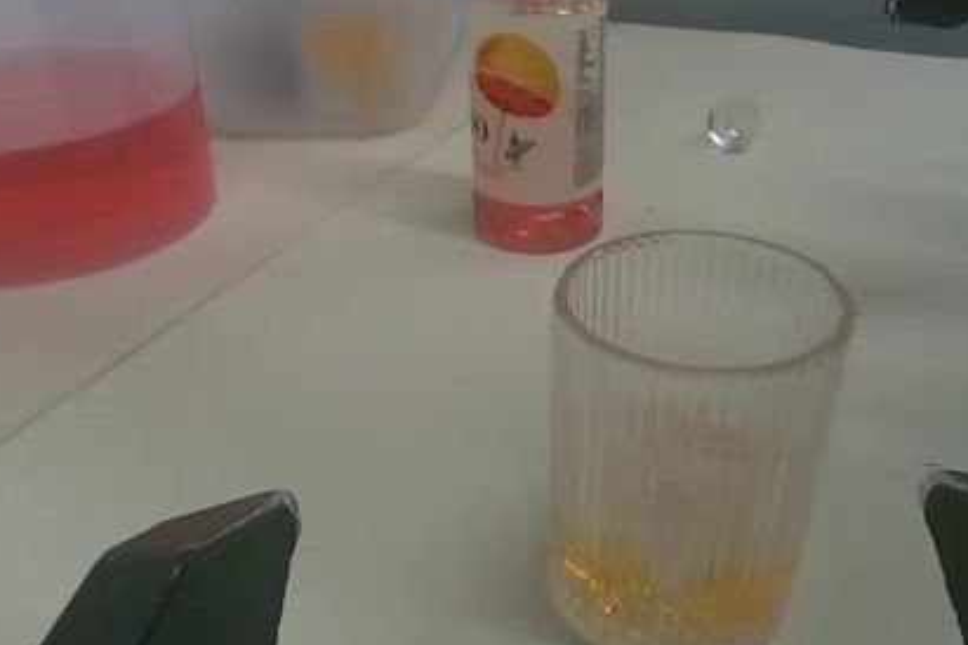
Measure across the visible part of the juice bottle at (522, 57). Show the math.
Actual size ≈ 5.7 cm
Edges: (475, 56), (604, 60)
Apparent size = √((604 − 475)² + (60 − 56)²) = 129 px
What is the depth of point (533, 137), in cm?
40.8
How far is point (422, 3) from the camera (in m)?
0.523
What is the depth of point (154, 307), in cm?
41.3
